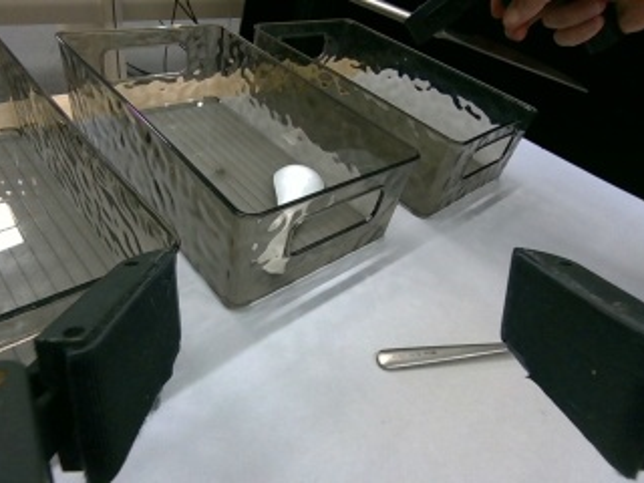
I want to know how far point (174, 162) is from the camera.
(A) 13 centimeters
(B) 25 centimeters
(B)

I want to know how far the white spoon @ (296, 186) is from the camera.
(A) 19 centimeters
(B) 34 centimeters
(B)

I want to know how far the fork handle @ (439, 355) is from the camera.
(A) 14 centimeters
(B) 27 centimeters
(B)

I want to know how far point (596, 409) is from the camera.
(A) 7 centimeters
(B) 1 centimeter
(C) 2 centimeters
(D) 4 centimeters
(A)

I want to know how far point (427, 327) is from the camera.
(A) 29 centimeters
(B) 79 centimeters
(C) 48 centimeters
(A)

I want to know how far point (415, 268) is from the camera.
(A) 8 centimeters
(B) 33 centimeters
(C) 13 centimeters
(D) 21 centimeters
(B)

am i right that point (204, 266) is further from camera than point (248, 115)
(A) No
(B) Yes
(A)

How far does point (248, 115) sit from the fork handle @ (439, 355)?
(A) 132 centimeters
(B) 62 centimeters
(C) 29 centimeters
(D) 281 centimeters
(C)

